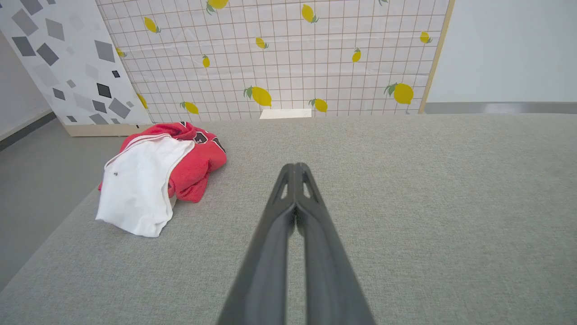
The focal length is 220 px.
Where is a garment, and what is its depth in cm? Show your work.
Position in the image: (157, 175)
Endpoints: (125, 230), (156, 134)
Size in the image = √((156 − 125)² + (230 − 134)²) = 101 px
True size ≈ 12.2 cm
Distance from the camera = focal length × true size / size in the image = 220 × 12.2 / 101 = 26.6 cm
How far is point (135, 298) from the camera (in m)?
0.197
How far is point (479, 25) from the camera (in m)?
0.859
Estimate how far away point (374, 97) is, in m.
0.904
